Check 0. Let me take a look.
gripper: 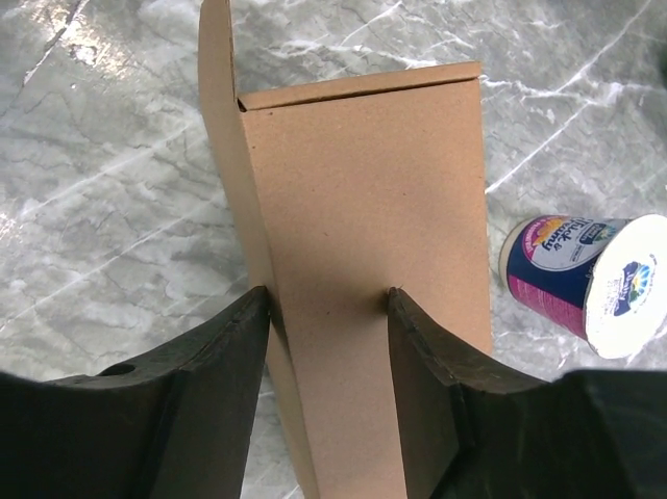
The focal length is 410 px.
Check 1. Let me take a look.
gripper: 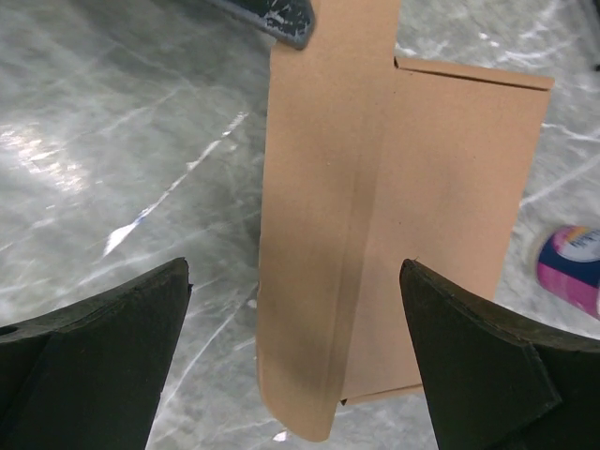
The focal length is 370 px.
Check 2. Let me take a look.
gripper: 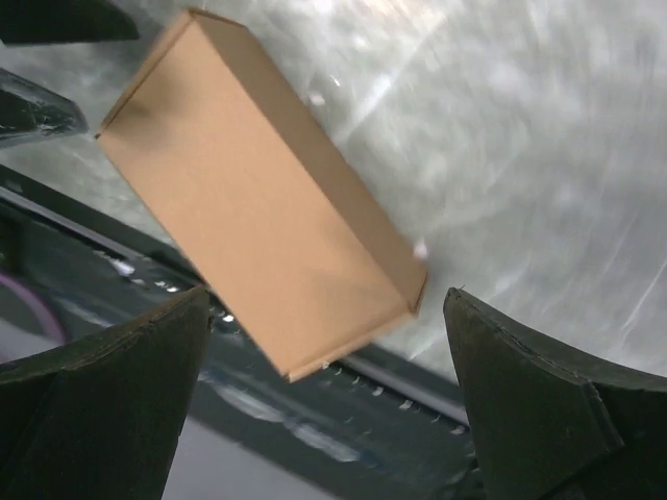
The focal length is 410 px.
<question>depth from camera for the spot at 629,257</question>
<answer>~8.2 inches.</answer>
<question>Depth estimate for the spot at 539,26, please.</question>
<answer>~7.5 inches.</answer>
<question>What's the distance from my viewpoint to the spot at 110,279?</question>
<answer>~13.2 inches.</answer>
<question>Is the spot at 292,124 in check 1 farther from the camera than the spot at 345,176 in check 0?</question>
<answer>Yes.</answer>
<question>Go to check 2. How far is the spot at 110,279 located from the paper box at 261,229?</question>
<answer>~7.8 inches.</answer>
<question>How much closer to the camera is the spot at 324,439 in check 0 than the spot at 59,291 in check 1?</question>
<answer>2.0 inches.</answer>
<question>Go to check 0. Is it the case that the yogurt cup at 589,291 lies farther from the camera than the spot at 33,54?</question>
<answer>Yes.</answer>
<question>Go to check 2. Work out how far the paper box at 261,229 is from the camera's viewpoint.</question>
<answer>~8.3 inches.</answer>
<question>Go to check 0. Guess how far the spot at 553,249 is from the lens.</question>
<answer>~8.2 inches.</answer>
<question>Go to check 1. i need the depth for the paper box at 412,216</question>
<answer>~6.7 inches.</answer>
